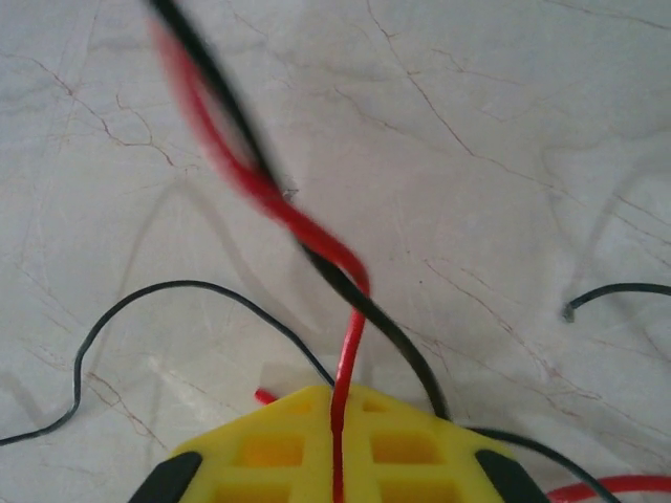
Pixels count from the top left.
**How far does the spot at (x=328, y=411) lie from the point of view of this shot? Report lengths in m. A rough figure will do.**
0.08m

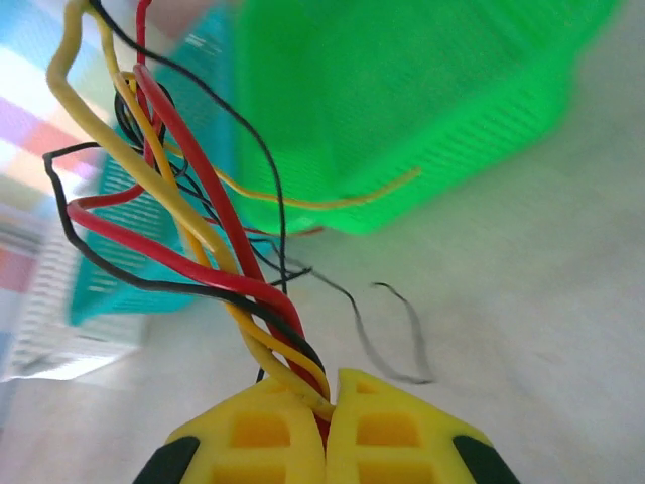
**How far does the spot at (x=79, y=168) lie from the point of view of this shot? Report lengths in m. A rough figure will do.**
0.73m

